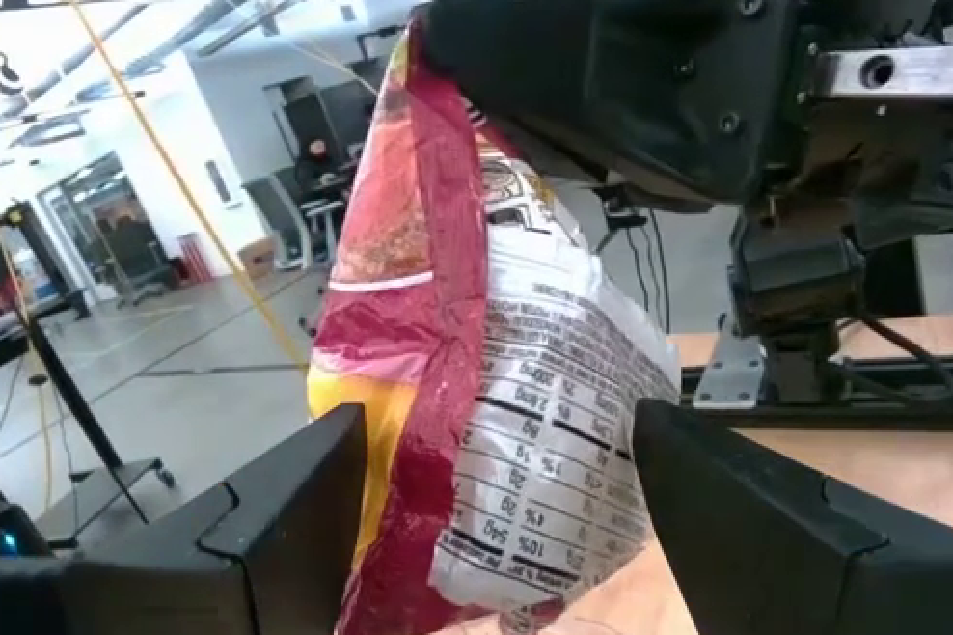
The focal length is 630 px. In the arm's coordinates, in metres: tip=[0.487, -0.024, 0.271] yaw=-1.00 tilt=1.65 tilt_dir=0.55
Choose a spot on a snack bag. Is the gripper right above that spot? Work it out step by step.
Snack bag: pixel (473, 383)
Spot straight below the gripper: (496, 420)
Gap right in the picture ≈ -0.001 m
Gap up in the picture ≈ -0.004 m
Picture right, in the arm's axes = (cos(yaw), sin(yaw)) = (cos(-1.00), sin(-1.00)) = (0.540, -0.841)
Picture up, in the arm's axes = (-sin(yaw), cos(yaw)) = (0.841, 0.540)
Move = gap right × picture right + gap up × picture up = -0.001 × (0.540, -0.841) + (-0.004) × (0.841, 0.540) = (-0.004, -0.001) m
New position = tip + move = (0.487, -0.024) + (-0.004, -0.001) = (0.483, -0.025) m
Distance to move = √((-0.004)² + (-0.001)²) = 0.004 m
Lined up (within 0.02 m)? 0.004 < 0.02, so yes
